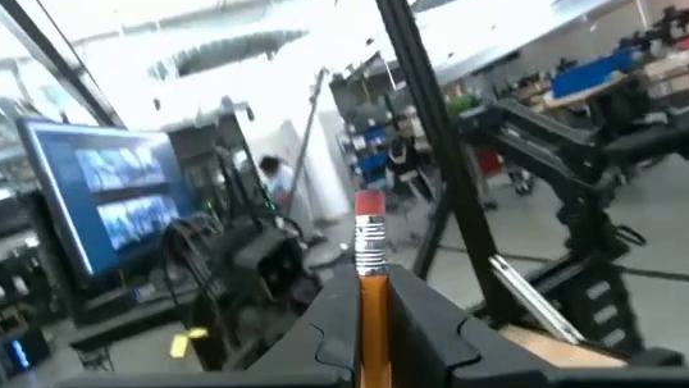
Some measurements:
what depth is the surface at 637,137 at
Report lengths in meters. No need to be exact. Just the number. 0.6
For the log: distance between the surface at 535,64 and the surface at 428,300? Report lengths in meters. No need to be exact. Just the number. 5.2
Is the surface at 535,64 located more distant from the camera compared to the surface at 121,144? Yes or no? Yes
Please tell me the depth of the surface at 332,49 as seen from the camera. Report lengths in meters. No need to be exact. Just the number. 5.1
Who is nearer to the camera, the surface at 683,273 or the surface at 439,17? surface at 683,273
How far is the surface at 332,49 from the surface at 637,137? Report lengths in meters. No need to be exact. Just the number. 4.9
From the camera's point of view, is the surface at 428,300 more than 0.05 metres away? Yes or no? Yes
